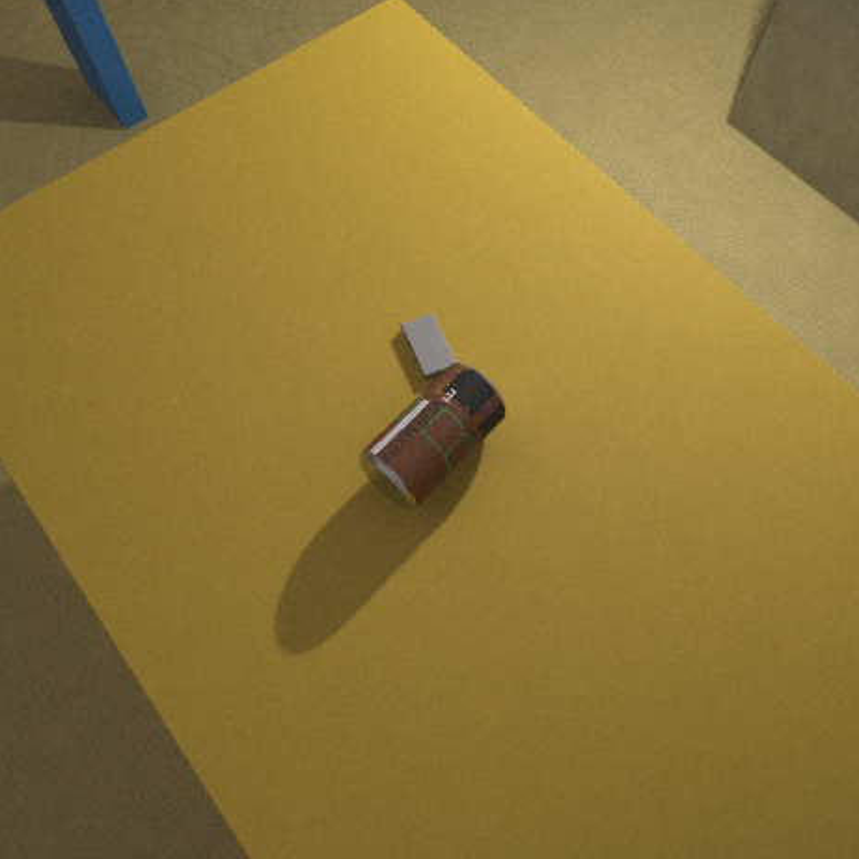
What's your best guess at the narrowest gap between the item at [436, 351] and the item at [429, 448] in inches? 0.8
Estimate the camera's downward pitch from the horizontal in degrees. 63
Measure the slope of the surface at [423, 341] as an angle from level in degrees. 1
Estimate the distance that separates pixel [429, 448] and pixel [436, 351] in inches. 5.4
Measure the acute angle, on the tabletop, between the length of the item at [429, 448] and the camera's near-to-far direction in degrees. 44
